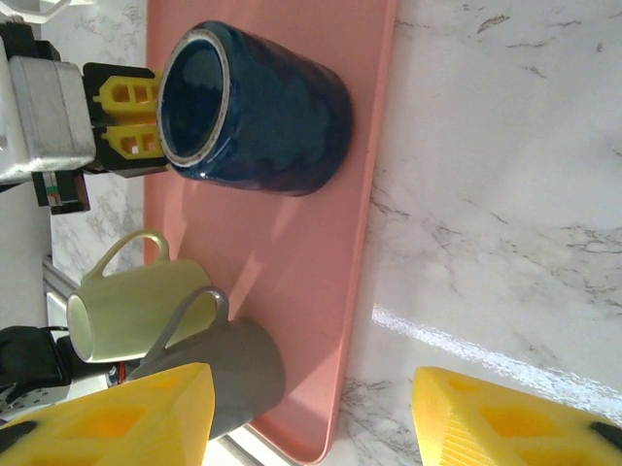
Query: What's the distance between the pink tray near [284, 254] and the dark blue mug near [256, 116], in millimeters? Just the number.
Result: 127
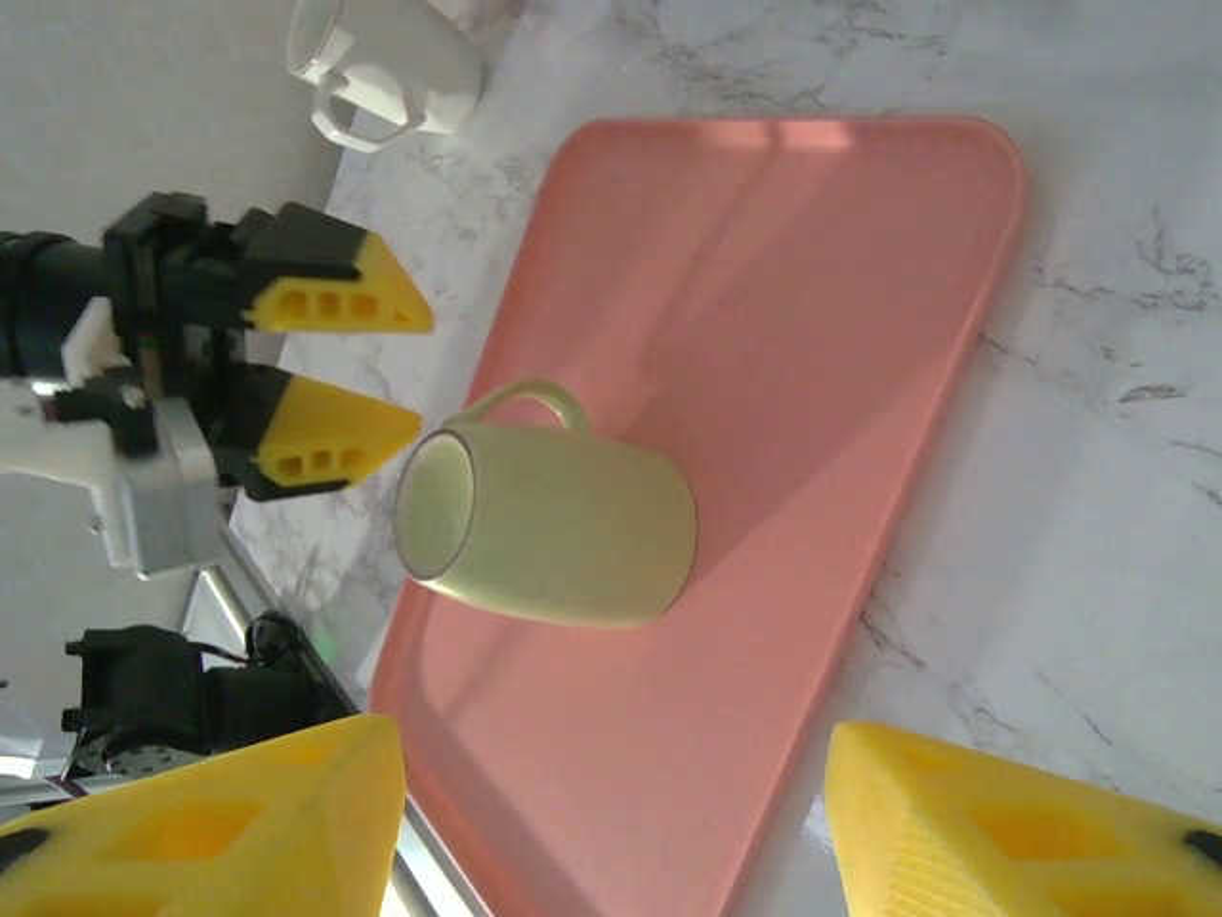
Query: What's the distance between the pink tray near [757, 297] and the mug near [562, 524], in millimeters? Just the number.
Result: 129
